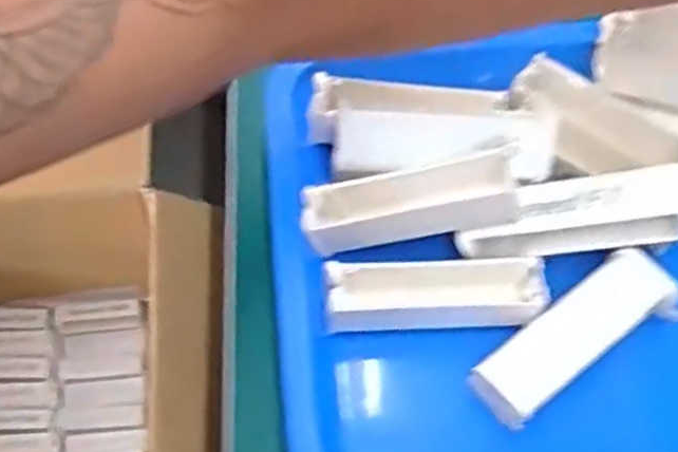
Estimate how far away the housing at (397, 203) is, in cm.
40.0
